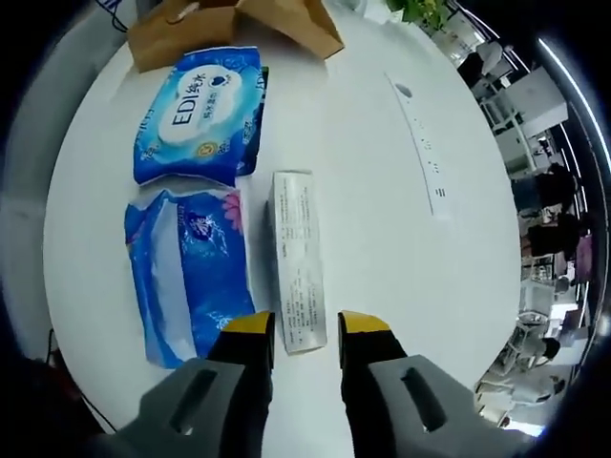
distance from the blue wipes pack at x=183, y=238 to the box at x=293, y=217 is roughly 2.7 inches
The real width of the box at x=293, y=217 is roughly 1.1 inches.
